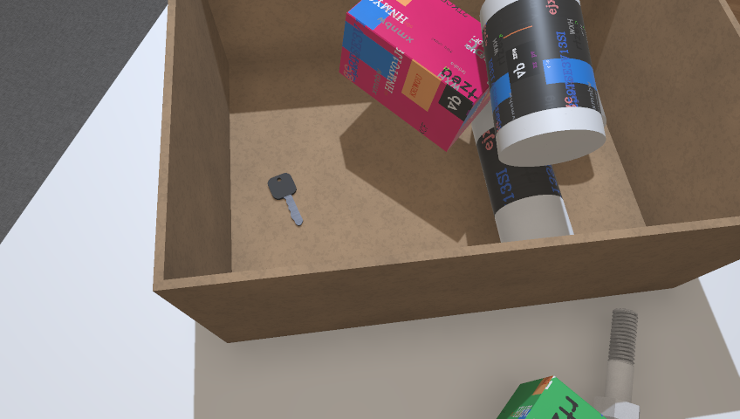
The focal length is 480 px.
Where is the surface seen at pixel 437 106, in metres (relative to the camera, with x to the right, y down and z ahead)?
(0.054, -0.082, 0.388)

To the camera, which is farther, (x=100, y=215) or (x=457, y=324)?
(x=100, y=215)

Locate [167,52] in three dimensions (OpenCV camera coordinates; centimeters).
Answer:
(-13.2, -10.2, 31.6)

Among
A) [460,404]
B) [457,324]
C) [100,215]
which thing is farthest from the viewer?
[100,215]

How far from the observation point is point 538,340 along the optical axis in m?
0.418

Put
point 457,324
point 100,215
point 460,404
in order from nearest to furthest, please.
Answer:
point 460,404 → point 457,324 → point 100,215

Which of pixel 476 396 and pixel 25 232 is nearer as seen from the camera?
pixel 476 396

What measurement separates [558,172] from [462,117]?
0.528 feet

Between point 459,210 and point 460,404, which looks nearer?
point 460,404

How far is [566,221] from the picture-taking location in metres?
0.403

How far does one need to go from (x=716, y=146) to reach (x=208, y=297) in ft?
1.256

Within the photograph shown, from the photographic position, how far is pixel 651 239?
0.285 metres

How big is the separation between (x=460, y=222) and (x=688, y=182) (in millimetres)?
191

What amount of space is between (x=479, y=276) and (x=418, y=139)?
0.709ft

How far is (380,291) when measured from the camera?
1.034 feet

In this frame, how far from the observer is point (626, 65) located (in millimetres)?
467

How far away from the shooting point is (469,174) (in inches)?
18.86

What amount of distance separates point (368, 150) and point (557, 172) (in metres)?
0.189

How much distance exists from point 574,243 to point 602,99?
1.001 feet

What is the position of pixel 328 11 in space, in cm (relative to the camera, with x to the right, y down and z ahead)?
(-4.1, -19.4, 47.5)

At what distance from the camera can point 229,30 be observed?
481mm

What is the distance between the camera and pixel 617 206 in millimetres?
471

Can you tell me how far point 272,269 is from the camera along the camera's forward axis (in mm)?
259
